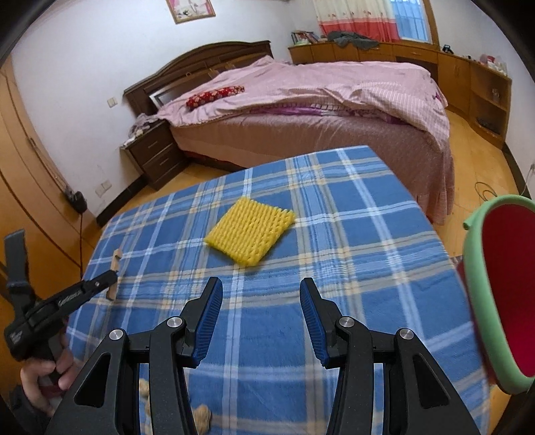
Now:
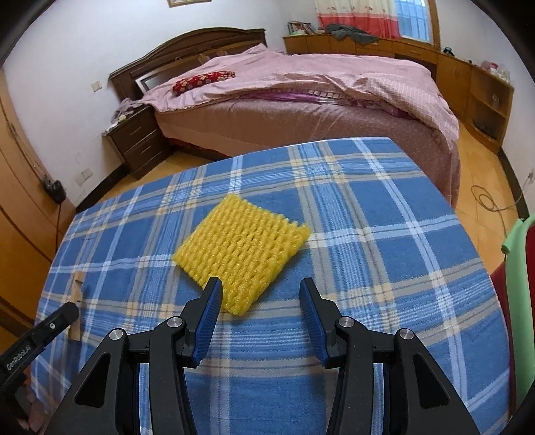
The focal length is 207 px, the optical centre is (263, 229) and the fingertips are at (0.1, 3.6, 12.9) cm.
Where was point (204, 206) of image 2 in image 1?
[225, 205]
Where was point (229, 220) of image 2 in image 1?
[242, 212]
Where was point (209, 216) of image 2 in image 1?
[228, 211]
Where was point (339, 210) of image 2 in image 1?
[317, 202]
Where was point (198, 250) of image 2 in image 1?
[223, 231]
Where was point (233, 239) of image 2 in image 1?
[246, 223]
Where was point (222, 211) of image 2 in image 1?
[237, 207]
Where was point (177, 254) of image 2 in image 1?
[207, 236]
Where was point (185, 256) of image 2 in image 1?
[214, 236]
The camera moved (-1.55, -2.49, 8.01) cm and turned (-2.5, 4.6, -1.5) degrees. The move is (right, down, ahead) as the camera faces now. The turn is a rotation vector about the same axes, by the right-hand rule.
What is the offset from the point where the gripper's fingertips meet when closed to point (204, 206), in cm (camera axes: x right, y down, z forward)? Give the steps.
Match in image 1: (225, 205)
Lens distortion: small
Without the rotation = (225, 205) rotated by (2.5, -4.6, 1.5) degrees = (208, 194)
Shift in y = 194 - 206 = -12 px
Pixels from centre = 194 - 229 = -35 px
Depth = (focal length × move down - pixels from centre × move ahead) / shift = (207 × (-2.49) - (-35) × 8.01) / (-12) = (-515.43 - (-280.35)) / (-12) = -235.08 / (-12) = 19.6 cm
Right of the camera = (x - centre x) × depth / focal length = (204 - 263) × 19.6 / 207 = -5.6 cm
Down from the camera = (y - centre y) × depth / focal length = (206 - 229) × 19.6 / 207 = -2.2 cm
Offset = (right, down, depth) - fingertips = (-5.6, -2.2, 19.6) - (0.1, 3.6, 12.9) = (-5.7, -5.8, 6.7) cm
Would closing now pinch that exact spot? no
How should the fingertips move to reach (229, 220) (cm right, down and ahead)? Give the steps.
Match in image 1: (242, 212)
Lens distortion: small
Without the rotation = (242, 212) rotated by (2.5, -4.6, 1.5) degrees = (225, 202)
Shift in y = 202 - 220 = -18 px
Pixels from centre = 202 - 229 = -27 px
Depth = (focal length × move down - pixels from centre × move ahead) / shift = (207 × (-2.49) - (-27) × 8.01) / (-18) = (-515.43 - (-216.27)) / (-18) = -299.16 / (-18) = 16.6 cm
Right of the camera = (x - centre x) × depth / focal length = (229 - 263) × 16.6 / 207 = -2.7 cm
Down from the camera = (y - centre y) × depth / focal length = (220 - 229) × 16.6 / 207 = -0.7 cm
Offset = (right, down, depth) - fingertips = (-2.7, -0.7, 16.6) - (0.1, 3.6, 12.9) = (-2.8, -4.3, 3.7) cm
Would closing now pinch that exact spot? no
